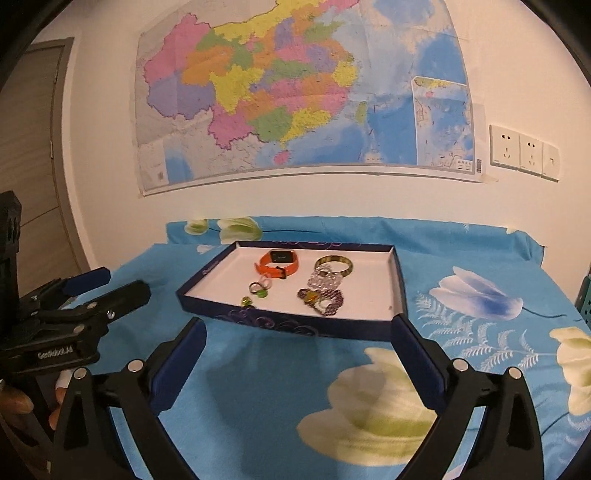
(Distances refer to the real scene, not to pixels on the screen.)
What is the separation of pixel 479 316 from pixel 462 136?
13.48 inches

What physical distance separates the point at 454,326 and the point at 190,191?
637 mm

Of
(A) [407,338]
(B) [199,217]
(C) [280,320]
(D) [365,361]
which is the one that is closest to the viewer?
(A) [407,338]

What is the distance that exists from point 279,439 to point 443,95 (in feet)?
1.855

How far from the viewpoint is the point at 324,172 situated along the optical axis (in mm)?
436

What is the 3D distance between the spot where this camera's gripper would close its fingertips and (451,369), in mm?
89

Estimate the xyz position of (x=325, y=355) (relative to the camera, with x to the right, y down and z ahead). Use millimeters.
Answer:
(29, 102, 214)

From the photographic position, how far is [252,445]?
0.130 meters

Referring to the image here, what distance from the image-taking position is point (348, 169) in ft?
1.378

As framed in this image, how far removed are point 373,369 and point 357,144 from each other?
0.385m

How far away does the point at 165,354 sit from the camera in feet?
0.232

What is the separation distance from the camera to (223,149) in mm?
470

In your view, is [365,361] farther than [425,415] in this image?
Yes

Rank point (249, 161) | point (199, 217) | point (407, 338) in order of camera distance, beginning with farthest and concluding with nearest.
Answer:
1. point (199, 217)
2. point (249, 161)
3. point (407, 338)

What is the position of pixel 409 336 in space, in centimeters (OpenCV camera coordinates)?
(4.8, 3.5, 8.4)

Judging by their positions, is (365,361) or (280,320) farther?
(280,320)

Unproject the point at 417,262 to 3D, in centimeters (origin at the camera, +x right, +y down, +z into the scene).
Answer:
(20.4, 1.2, 34.5)

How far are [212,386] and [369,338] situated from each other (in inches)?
6.59

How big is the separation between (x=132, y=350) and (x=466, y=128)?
669mm

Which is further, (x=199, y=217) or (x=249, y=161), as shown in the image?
(x=199, y=217)

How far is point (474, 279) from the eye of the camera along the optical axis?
0.916 ft

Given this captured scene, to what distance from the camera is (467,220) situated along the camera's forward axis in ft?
1.246

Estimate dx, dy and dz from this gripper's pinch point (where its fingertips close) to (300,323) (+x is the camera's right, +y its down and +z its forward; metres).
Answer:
(0.002, 0.036, 0.104)

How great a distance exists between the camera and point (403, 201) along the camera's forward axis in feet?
1.354

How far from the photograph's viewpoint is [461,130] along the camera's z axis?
1.008 feet

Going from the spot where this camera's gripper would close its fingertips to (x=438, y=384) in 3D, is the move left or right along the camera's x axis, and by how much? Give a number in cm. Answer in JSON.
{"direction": "right", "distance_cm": 4.8}

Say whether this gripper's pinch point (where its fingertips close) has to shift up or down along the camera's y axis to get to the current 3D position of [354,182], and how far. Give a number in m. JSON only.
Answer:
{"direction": "up", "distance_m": 0.183}
